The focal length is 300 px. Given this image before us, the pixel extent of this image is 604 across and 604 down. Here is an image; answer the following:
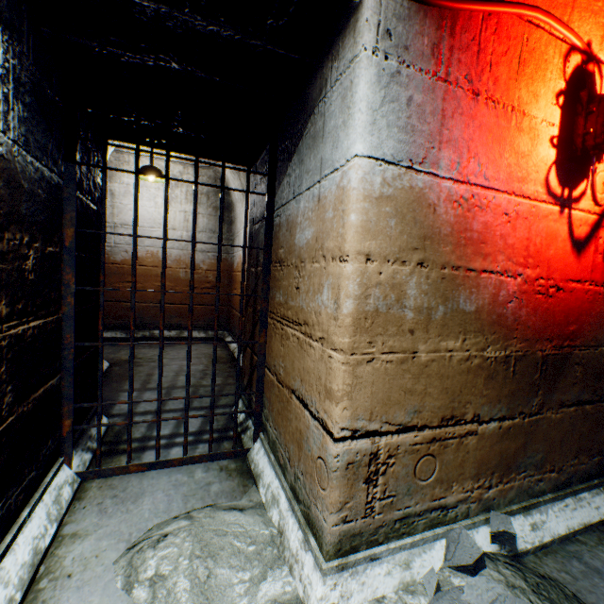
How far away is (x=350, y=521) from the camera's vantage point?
3.66 ft

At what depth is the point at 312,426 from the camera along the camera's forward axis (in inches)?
48.8

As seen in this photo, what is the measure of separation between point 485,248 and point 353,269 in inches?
24.8

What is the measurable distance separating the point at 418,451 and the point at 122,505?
146cm

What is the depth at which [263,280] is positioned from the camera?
1.90 metres

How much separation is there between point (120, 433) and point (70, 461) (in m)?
0.58

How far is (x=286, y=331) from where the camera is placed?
1.60 metres

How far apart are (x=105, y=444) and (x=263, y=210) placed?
1.93 m

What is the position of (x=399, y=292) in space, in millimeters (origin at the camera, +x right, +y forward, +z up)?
(358, 1106, 36)

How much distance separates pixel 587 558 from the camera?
138 cm

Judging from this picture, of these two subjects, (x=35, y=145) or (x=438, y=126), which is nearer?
(x=438, y=126)

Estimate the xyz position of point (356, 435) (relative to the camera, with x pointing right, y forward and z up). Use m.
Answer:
(0.20, 1.09, -0.48)

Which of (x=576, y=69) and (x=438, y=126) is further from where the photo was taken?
(x=576, y=69)

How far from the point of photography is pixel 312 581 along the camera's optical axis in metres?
1.09

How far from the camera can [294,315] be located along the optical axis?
149cm

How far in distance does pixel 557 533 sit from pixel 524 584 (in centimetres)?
51

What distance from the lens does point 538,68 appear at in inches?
49.4

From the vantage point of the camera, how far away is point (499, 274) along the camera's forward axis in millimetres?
1287

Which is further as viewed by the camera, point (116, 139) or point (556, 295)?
point (116, 139)

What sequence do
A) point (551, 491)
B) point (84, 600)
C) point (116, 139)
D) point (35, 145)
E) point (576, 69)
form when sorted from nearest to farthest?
point (84, 600) → point (35, 145) → point (576, 69) → point (551, 491) → point (116, 139)

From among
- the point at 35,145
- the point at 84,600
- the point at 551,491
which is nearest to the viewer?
the point at 84,600

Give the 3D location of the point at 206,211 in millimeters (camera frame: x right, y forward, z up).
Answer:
(-1743, 5496, 1640)

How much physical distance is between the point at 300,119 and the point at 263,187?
740 millimetres
